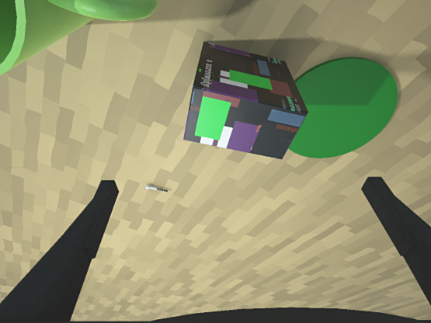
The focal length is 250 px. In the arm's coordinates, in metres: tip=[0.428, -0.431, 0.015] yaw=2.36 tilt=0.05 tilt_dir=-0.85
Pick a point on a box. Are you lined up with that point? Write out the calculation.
Box: at (244, 102)
Spot straight below the gripper: (236, 118)
Gap right in the image: about 0.004 m
Gap up in the image: about 0.010 m
Image right, in the arm's axes = (cos(yaw), sin(yaw)) = (cos(2.36), sin(2.36)) = (-0.710, 0.704)
Image up, in the arm's axes = (-sin(yaw), cos(yaw)) = (-0.704, -0.710)
Move = gap right * image right + gap up * image up = 0.004 * (-0.710, 0.704) + 0.010 * (-0.704, -0.710) = (-0.010, -0.004) m
New position = tip + move = (0.428, -0.431) + (-0.010, -0.004) = (0.418, -0.435) m
Distance to move = sqrt((-0.010)^2 + (-0.004)^2) = 0.011 m
Lined up (within 0.02 m)? 0.011 < 0.02, so yes
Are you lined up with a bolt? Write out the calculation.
Bolt: at (154, 188)
Spot straight below the gripper: (236, 118)
Gap right in the image: about -0.087 m
Gap up in the image: about -0.143 m
Image right, in the arm's axes = (cos(yaw), sin(yaw)) = (cos(2.36), sin(2.36)) = (-0.710, 0.704)
Image up, in the arm's axes = (-sin(yaw), cos(yaw)) = (-0.704, -0.710)
Move = gap right * image right + gap up * image up = -0.087 * (-0.710, 0.704) + (-0.143) * (-0.704, -0.710) = (0.162, 0.040) m
New position = tip + move = (0.428, -0.431) + (0.162, 0.040) = (0.590, -0.391) m
Distance to move = sqrt(0.162^2 + 0.040^2) = 0.167 m
Lined up (within 0.02 m)? 0.167 >= 0.02, so no
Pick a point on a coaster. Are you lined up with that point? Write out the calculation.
Coaster: at (343, 106)
Spot straight below the gripper: (236, 118)
Gap right in the image: about 0.093 m
Gap up in the image: about -0.033 m, after correcting for the viewing angle (in raw pixels, the point is above the landing spot)
Image right, in the arm's axes = (cos(yaw), sin(yaw)) = (cos(2.36), sin(2.36)) = (-0.710, 0.704)
Image up, in the arm's axes = (-sin(yaw), cos(yaw)) = (-0.704, -0.710)
Move = gap right * image right + gap up * image up = 0.093 * (-0.710, 0.704) + (-0.033) * (-0.704, -0.710) = (-0.043, 0.089) m
New position = tip + move = (0.428, -0.431) + (-0.043, 0.089) = (0.385, -0.342) m
Distance to move = sqrt((-0.043)^2 + 0.089^2) = 0.099 m
Lined up (within 0.02 m)? 0.099 >= 0.02, so no
